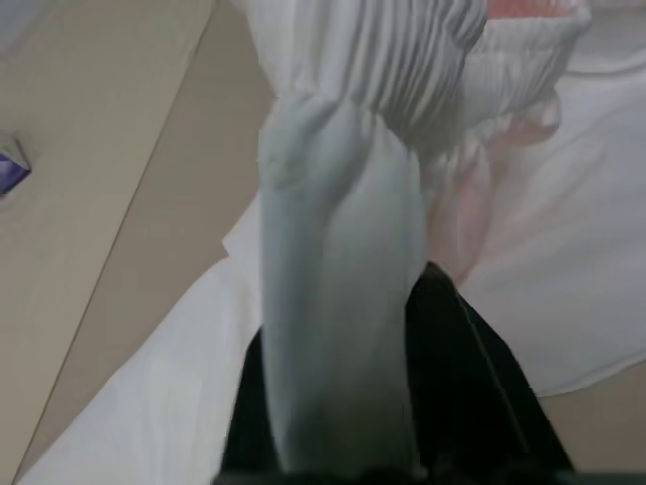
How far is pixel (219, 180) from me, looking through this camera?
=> Depth: 281 millimetres.
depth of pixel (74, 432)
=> Close to 213 millimetres.
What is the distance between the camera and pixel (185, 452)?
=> Close to 184 millimetres.
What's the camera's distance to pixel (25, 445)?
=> Roughly 224 millimetres from the viewpoint.
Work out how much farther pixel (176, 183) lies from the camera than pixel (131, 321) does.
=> 55 millimetres farther.
